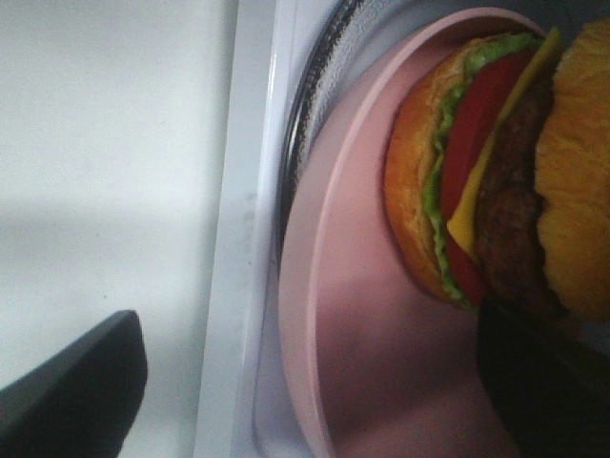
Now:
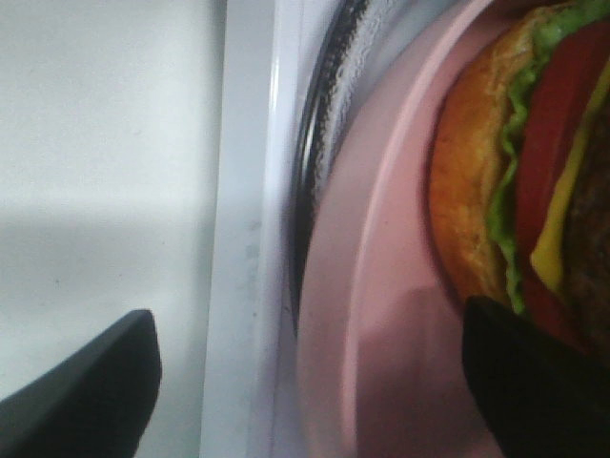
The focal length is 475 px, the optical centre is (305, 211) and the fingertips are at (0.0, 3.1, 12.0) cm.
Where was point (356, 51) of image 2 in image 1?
[333, 67]
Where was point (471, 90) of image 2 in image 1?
[417, 100]
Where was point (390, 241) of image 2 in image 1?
[353, 214]
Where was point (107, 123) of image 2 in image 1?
[140, 113]
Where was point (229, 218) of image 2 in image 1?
[231, 192]
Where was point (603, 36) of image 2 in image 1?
[515, 64]
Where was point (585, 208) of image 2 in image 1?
[488, 190]
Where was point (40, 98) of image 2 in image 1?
[90, 89]
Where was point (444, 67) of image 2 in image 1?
[396, 82]
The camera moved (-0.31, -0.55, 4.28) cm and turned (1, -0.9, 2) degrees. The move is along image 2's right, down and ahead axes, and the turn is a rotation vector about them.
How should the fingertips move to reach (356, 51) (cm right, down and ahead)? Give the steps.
Same point in image 1: (333, 67)
Lens distortion: small
With the camera's turn undone = (333, 67) rotated by (-1, 0.9, -2) degrees = (335, 75)
Parallax in y = 75 - 51 = 24 px
Pixels from centre = 75 - 211 = -136 px
Depth = (focal length * move down - pixels from centre * move ahead) / parallax = (475 * (-0.55) - (-136) * 4.28) / 24 = (-261.25 - (-582.08)) / 24 = 320.83 / 24 = 13.4 cm
Right of the camera = (x - centre x) * depth / focal length = (356 - 305) * 13.4 / 475 = 1.4 cm
Down from the camera = (y - centre y) * depth / focal length = (51 - 211) * 13.4 / 475 = -4.5 cm
Offset = (right, down, depth) - fingertips = (1.4, -4.5, 13.4) - (0.0, 3.1, 12.0) = (1.4, -7.6, 1.4) cm
Would closing now pinch that exact spot? no
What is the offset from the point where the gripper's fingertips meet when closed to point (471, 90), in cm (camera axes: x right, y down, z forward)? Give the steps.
Same point in image 1: (417, 100)
Lens distortion: small
With the camera's turn undone = (417, 100) rotated by (-1, 0.9, -2) degrees = (421, 104)
Parallax in x = 421 - 471 = -50 px
Pixels from centre = 421 - 305 = 116 px
Depth = (focal length * move right - pixels from centre * move ahead) / parallax = (475 * (-0.31) - 116 * 4.28) / (-50) = (-147.25 - 496.48) / (-50) = -643.73 / (-50) = 12.9 cm
Right of the camera = (x - centre x) * depth / focal length = (471 - 305) * 12.9 / 475 = 4.5 cm
Down from the camera = (y - centre y) * depth / focal length = (90 - 211) * 12.9 / 475 = -3.3 cm
Offset = (right, down, depth) - fingertips = (4.5, -3.3, 12.9) - (0.0, 3.1, 12.0) = (4.5, -6.4, 0.9) cm
Would closing now pinch that exact spot? no
